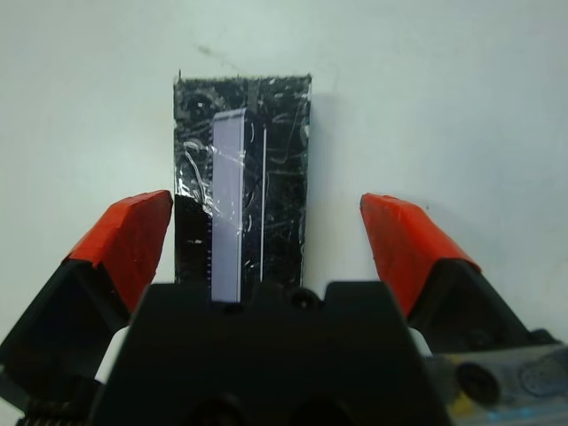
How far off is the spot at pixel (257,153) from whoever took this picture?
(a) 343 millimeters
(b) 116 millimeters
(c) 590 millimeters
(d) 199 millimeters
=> b
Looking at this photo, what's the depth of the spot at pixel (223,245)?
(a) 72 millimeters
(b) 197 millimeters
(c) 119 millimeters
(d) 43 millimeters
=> c
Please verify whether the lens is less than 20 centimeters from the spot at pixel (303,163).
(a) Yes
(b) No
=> a
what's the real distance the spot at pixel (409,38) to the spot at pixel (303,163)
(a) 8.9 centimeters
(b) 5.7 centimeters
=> a
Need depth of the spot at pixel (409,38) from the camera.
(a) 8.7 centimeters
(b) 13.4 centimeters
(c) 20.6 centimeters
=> b
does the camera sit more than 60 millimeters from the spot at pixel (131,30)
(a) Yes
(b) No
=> a
